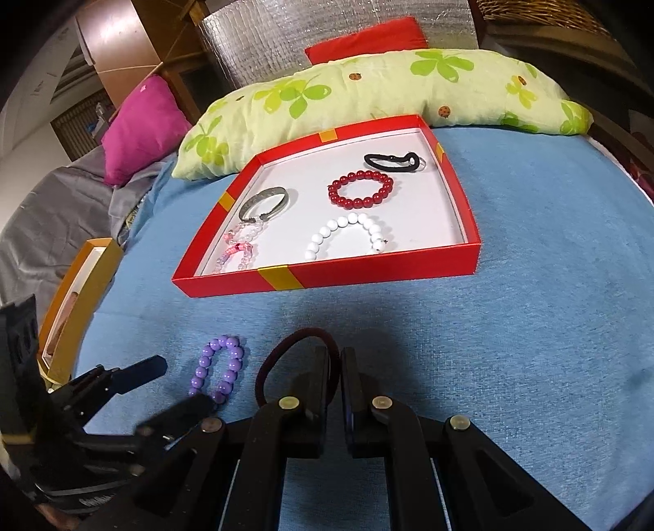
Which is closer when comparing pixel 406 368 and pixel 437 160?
pixel 406 368

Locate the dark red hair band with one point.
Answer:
(298, 359)

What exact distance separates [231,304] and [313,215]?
115 mm

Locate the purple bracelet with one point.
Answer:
(220, 371)

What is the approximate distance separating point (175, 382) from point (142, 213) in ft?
1.86

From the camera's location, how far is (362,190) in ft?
0.78

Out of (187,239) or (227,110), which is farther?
(227,110)

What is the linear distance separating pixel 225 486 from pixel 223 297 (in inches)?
7.39

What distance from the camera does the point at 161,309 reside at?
250 millimetres

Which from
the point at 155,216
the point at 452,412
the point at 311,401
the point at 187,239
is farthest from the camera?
the point at 155,216

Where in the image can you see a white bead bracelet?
[347,237]

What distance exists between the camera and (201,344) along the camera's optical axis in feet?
0.64

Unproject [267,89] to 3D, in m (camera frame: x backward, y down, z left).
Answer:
(-0.344, -0.365, 0.116)

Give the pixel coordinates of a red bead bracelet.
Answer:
(362, 189)

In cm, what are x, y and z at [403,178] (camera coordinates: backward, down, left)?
(-23.4, -11.3, -7.4)

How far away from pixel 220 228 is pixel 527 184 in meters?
0.36

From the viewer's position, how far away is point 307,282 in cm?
18.4

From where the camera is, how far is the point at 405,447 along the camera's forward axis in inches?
2.25

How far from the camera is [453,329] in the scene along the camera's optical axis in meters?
0.14

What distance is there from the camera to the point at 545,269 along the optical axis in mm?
134

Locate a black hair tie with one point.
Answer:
(392, 159)

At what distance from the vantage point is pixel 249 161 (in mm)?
382

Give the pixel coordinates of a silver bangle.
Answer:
(265, 201)
